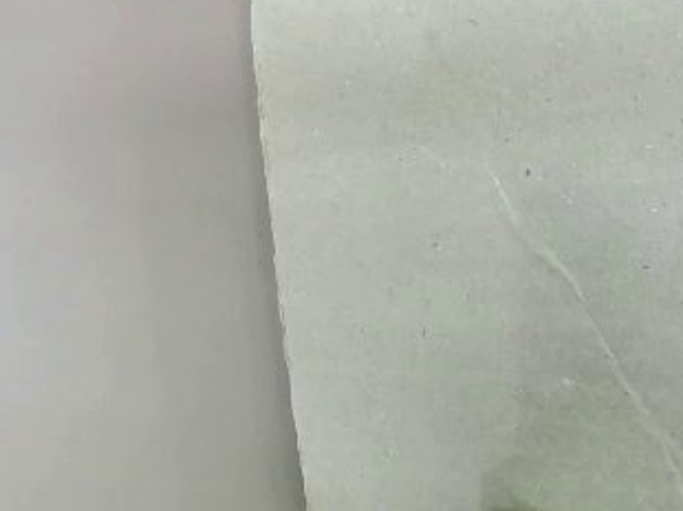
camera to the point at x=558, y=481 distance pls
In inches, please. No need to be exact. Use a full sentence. The distance between the lens and the point at x=558, y=481 is 6 in.
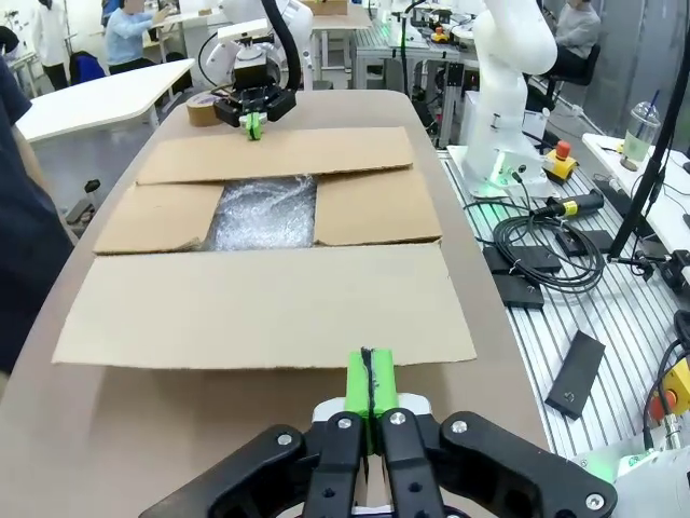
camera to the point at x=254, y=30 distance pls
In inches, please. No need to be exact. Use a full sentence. The distance between the lens and the point at x=254, y=30 is 20 in.
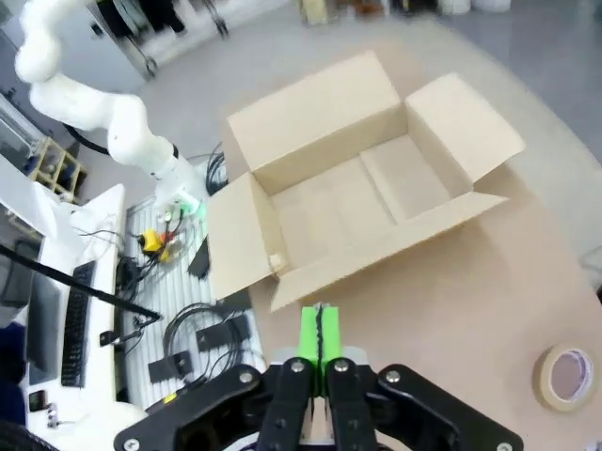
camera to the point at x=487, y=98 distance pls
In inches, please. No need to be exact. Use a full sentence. The distance between the lens and the point at x=487, y=98 is 69 in.
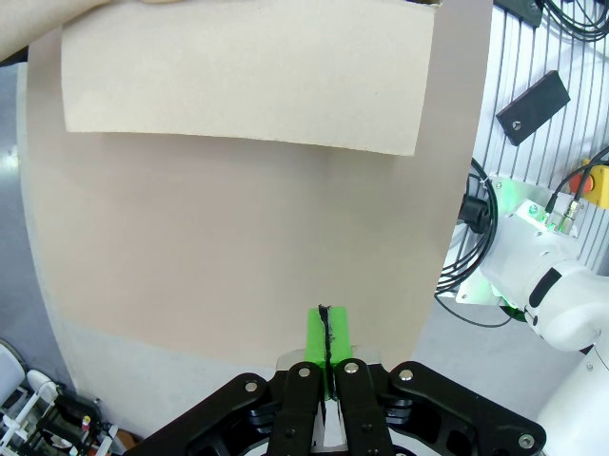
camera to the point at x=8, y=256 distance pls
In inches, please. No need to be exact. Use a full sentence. The distance between the lens and the point at x=8, y=256 is 60 in.
